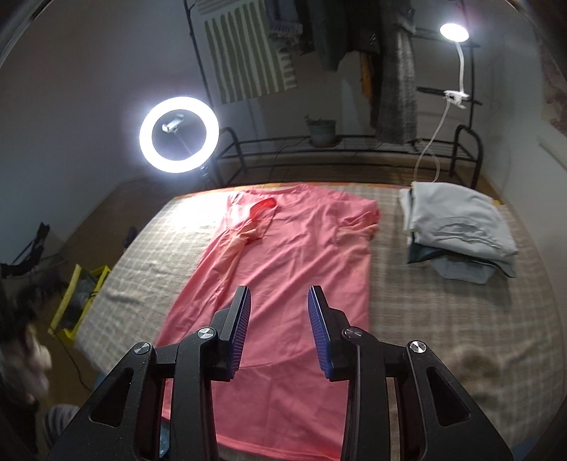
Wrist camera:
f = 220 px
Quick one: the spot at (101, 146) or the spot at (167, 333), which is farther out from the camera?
spot at (101, 146)
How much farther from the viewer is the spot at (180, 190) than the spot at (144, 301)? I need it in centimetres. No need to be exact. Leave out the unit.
106
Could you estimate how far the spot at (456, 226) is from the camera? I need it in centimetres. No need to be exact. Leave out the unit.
31
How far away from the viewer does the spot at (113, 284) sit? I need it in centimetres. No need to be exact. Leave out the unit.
48
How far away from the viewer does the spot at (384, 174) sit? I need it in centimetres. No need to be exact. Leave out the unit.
109
